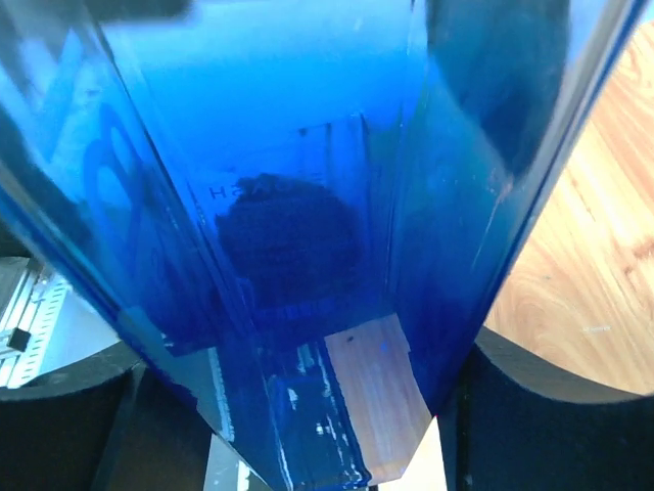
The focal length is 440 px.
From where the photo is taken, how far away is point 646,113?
0.470 meters

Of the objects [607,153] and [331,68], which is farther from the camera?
[607,153]

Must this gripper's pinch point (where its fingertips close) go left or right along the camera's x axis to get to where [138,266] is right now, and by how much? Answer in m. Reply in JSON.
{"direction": "left", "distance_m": 0.031}

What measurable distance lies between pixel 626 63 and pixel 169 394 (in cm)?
63.9

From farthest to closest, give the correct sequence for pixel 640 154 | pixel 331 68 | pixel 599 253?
pixel 640 154, pixel 599 253, pixel 331 68

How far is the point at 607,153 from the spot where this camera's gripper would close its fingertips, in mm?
453

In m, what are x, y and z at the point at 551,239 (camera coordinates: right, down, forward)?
(0.228, -0.006, 0.434)

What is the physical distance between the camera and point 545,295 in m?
0.407

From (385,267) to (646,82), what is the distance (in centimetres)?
58.5

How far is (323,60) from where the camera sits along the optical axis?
0.175ft

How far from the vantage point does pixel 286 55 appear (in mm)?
52

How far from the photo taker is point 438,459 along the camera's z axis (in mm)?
368

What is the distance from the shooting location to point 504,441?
2.88 inches

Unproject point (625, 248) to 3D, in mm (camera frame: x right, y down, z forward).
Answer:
(283, 2, 400)

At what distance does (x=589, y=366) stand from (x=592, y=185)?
198 mm

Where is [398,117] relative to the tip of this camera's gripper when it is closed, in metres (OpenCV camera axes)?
(0.008, -0.036, -0.090)

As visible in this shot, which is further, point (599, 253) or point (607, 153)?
point (607, 153)

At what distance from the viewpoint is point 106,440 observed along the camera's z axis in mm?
70

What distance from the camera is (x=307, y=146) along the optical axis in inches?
2.40

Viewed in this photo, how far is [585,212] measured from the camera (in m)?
0.436

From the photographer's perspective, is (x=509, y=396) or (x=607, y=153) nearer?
(x=509, y=396)

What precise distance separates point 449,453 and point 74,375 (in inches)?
3.48

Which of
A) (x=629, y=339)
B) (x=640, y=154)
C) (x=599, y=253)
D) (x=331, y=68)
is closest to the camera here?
(x=331, y=68)

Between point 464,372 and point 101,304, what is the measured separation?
7.4cm

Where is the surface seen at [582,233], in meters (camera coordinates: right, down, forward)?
(0.256, -0.012, 0.425)

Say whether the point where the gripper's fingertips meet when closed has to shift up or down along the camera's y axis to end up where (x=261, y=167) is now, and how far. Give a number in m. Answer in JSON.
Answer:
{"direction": "up", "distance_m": 0.030}

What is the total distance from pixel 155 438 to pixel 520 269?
413 millimetres
